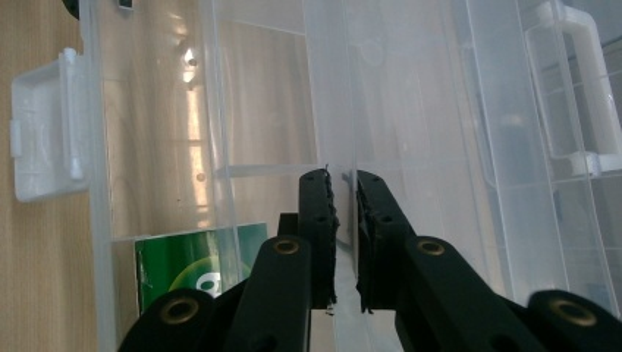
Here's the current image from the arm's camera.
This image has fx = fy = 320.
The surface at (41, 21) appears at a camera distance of 22.4 cm.
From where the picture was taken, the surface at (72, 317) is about 20.6 cm away.
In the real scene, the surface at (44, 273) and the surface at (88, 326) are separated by 4.4 cm, point to point.
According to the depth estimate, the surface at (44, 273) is 20.3 cm from the camera.
